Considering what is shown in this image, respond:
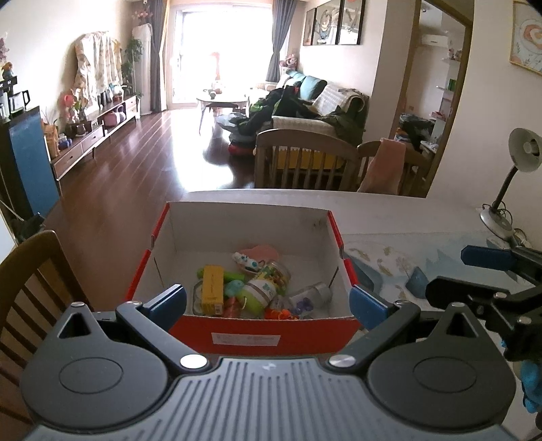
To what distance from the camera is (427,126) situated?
9.838 ft

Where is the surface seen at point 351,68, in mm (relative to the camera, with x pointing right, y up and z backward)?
(868, 1634, -2171)

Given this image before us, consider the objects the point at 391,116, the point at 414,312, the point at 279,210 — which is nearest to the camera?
the point at 414,312

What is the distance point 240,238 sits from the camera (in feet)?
1.489

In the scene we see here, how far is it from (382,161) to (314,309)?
1001mm

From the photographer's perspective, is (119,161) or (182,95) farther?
(182,95)

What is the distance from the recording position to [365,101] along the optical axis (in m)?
1.947

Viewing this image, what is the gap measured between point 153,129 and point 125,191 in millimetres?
1821

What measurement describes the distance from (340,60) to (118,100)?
316.8cm

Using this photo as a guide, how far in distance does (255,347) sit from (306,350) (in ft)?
0.245

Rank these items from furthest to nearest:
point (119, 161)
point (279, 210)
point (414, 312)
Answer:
1. point (119, 161)
2. point (279, 210)
3. point (414, 312)

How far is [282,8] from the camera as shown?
3.296 m

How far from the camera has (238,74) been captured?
408.2 centimetres

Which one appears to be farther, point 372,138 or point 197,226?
point 372,138

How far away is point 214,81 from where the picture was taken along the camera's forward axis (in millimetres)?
3928

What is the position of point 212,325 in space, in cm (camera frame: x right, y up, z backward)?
(-6.0, -10.7, -25.5)

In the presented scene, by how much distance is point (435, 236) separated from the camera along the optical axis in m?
0.585

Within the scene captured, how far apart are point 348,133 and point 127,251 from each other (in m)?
1.847

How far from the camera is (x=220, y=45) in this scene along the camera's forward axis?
3.693 metres

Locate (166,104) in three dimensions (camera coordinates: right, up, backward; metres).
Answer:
(-1.974, 2.360, -4.262)

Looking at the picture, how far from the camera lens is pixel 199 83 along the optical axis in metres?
4.078

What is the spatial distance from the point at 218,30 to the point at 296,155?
3468mm

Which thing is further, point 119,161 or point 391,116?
point 119,161
